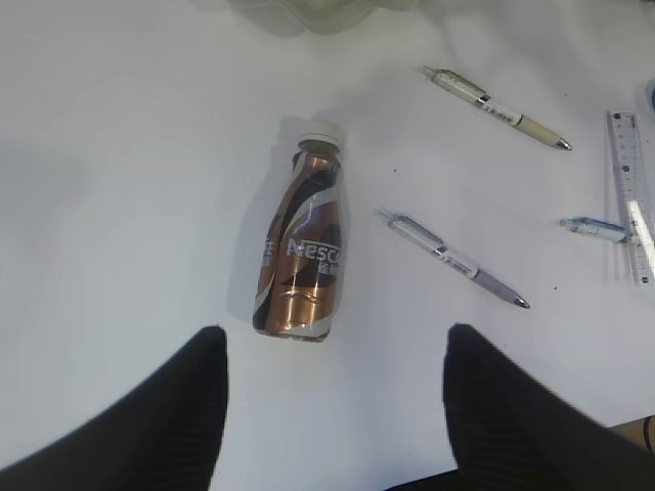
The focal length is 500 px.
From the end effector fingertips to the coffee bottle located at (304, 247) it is 23.2 cm.
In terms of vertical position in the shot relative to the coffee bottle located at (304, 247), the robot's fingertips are further down.
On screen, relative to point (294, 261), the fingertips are lower.
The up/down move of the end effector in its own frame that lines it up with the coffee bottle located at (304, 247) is 6.5 cm down.
